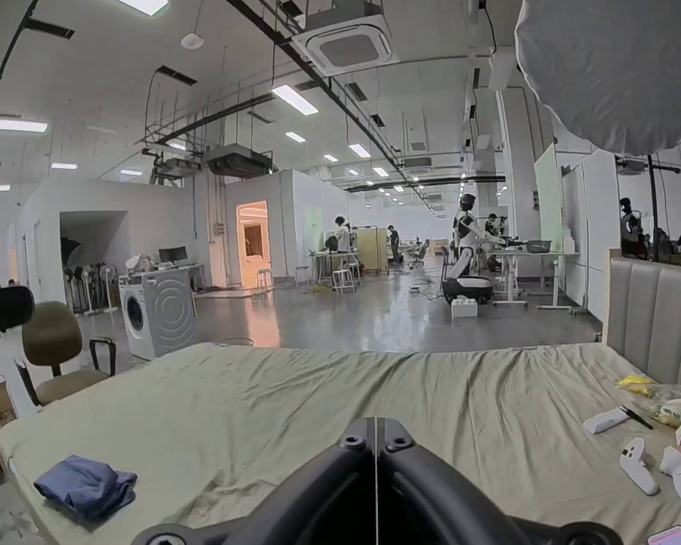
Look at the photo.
Say the depth of the point at (463, 251). Measure in cm. Write numbers in words. -> three hundred ninety-four centimetres
I want to know how far the point at (178, 57) is from the camera. Measure in cm. Write numbers in words. -> four hundred seventy-seven centimetres
From this vantage point, how far off is the point at (564, 90)? Measure in cm. Write numbers in words. -> eighty-one centimetres
Say the depth of the point at (409, 211). Measure in cm. Write numbers in words. -> seven hundred fifty-one centimetres
